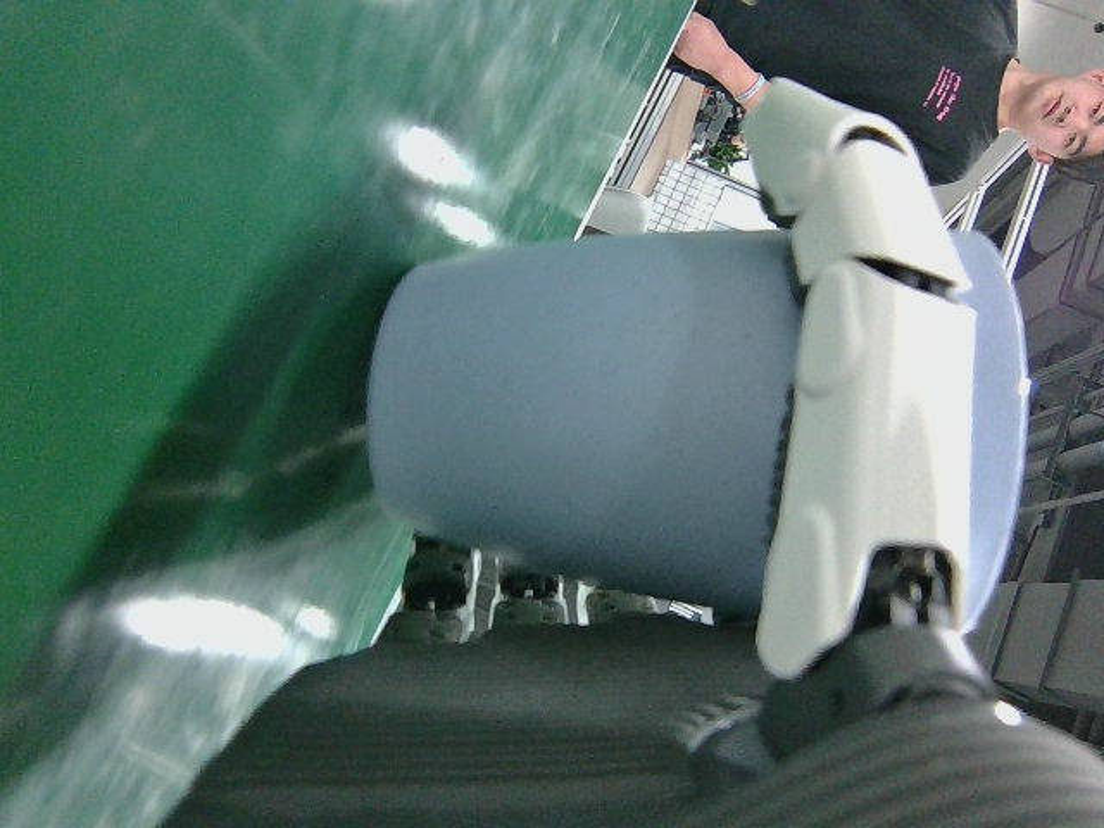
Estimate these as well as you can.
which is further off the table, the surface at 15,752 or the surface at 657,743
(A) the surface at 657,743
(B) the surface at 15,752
A
